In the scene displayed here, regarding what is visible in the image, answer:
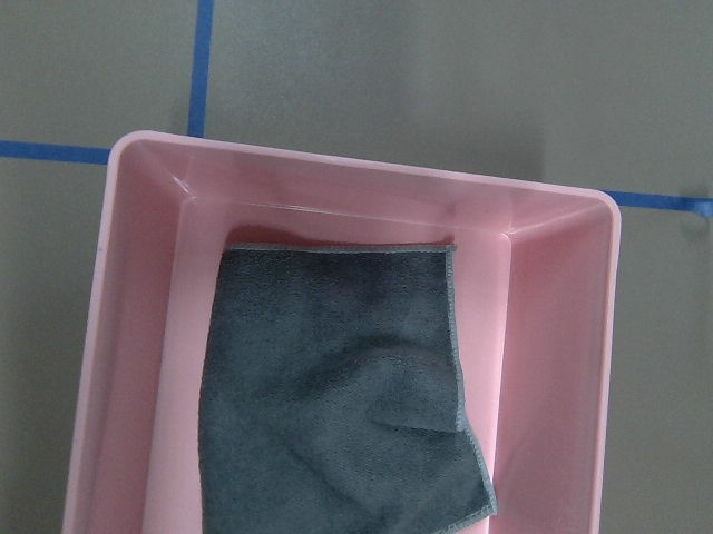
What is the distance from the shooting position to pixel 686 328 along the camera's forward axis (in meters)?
0.37

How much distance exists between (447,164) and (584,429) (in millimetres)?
186

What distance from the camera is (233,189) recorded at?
30.8 centimetres

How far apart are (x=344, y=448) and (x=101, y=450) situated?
143mm

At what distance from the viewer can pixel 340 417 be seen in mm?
324

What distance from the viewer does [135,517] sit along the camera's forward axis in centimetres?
30.2

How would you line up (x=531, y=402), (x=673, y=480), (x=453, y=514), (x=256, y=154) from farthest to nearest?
1. (x=673, y=480)
2. (x=453, y=514)
3. (x=531, y=402)
4. (x=256, y=154)

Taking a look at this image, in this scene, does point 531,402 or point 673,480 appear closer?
point 531,402

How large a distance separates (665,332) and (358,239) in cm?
23.1

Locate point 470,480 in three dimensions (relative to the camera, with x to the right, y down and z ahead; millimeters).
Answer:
(75, 142, 340)

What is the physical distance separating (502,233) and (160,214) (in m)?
0.22

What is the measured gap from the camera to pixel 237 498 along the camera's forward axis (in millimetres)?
315

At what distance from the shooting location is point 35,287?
316mm

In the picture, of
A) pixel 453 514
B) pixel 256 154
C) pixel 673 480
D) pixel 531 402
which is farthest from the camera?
pixel 673 480

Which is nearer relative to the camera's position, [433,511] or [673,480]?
[433,511]

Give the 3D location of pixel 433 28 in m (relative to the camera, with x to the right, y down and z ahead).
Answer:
(0.053, -0.164, 0.356)

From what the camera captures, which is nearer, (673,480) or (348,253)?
(348,253)

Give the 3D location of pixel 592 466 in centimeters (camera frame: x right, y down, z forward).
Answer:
(11.6, 10.0, 25.6)

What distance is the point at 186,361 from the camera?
325 mm

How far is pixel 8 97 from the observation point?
318 millimetres

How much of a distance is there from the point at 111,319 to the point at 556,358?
236mm

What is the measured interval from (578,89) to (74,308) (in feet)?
1.22

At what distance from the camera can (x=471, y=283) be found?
351mm
